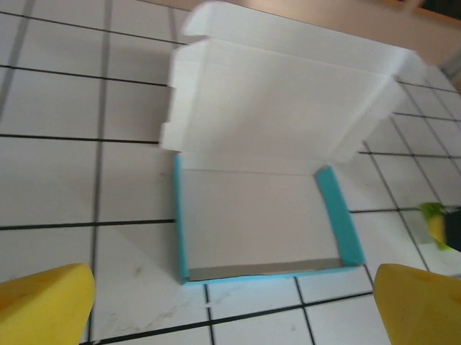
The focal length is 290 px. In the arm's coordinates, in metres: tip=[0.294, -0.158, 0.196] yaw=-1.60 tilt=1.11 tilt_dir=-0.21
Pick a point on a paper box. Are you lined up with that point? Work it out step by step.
Paper box: at (279, 97)
Where the gripper would land if lowered vertically: (156, 334)
Gap right in the image ≈ 0.070 m
Gap up in the image ≈ 0.192 m
Image right, in the arm's axes = (cos(yaw), sin(yaw)) = (cos(-1.60), sin(-1.60)) = (-0.029, -1.000)
Image up, in the arm's axes = (-sin(yaw), cos(yaw)) = (1.000, -0.029)
Move = gap right × image right + gap up × image up = 0.070 × (-0.029, -1.000) + 0.192 × (1.000, -0.029) = (0.190, -0.076) m
New position = tip + move = (0.294, -0.158) + (0.190, -0.076) = (0.484, -0.234) m
Distance to move = √(0.190² + (-0.076)²) = 0.205 m
Lined up (within 0.02 m)? 0.205 ≥ 0.02, so no
